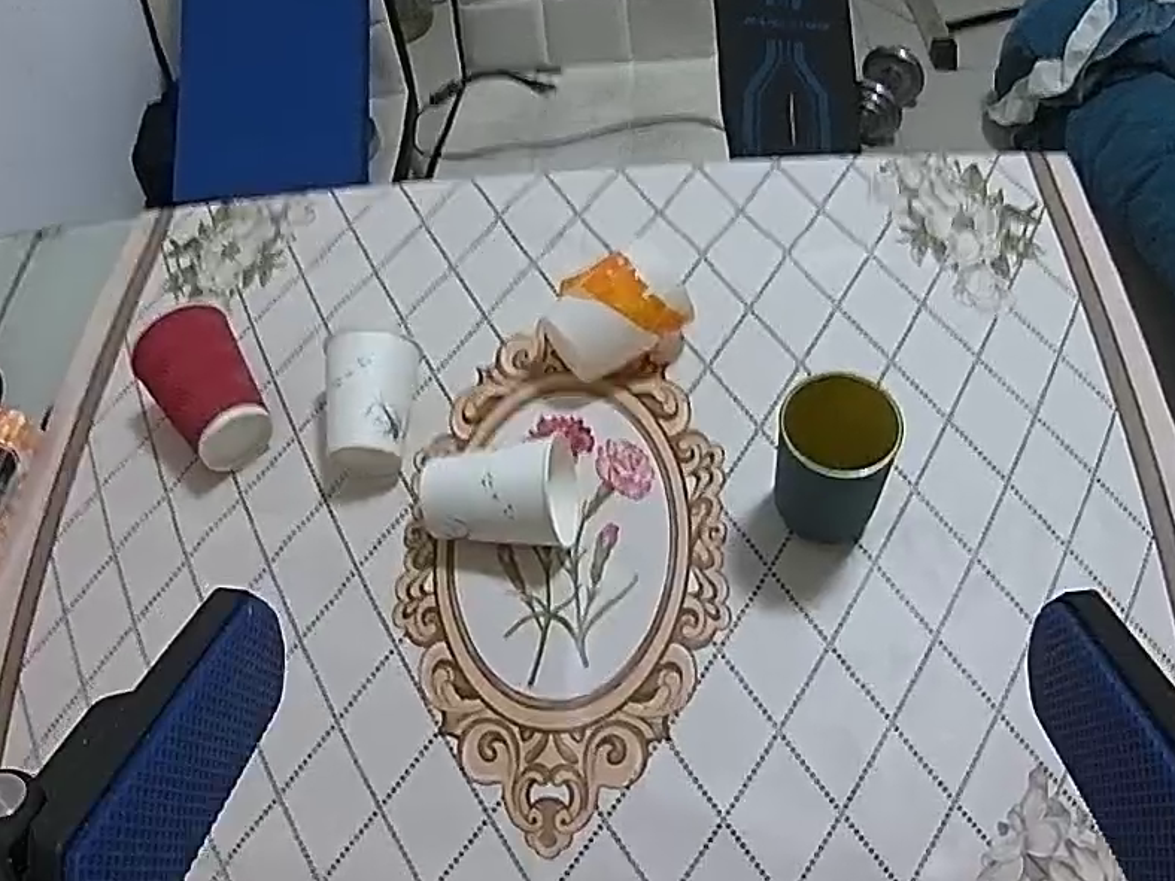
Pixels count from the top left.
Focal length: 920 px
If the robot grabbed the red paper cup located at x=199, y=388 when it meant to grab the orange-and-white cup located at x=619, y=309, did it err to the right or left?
left
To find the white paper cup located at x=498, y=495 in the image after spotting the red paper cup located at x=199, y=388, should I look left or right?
right
